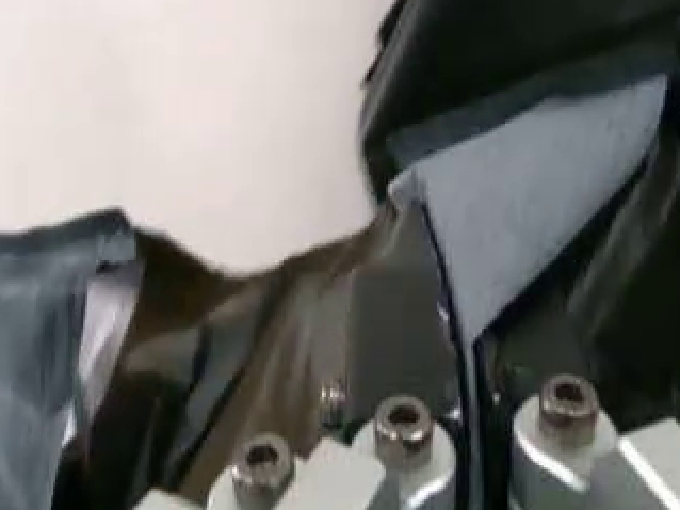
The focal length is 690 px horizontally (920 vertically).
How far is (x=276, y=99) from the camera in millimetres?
451

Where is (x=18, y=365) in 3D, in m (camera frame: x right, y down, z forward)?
(-0.084, 0.021, 0.182)

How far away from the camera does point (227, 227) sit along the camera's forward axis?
1.646ft

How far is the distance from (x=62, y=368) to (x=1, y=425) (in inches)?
0.70

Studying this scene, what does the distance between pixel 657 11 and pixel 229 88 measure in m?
0.26

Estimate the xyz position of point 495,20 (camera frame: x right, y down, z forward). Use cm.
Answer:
(8.0, -9.1, 35.3)

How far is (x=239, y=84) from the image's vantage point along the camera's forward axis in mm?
454

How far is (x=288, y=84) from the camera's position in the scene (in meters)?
0.44

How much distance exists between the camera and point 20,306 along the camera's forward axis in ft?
0.61

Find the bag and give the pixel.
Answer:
(542, 173)

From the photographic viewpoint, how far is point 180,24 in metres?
0.45

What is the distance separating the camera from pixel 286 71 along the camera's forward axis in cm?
44.2

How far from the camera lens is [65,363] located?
0.19 m
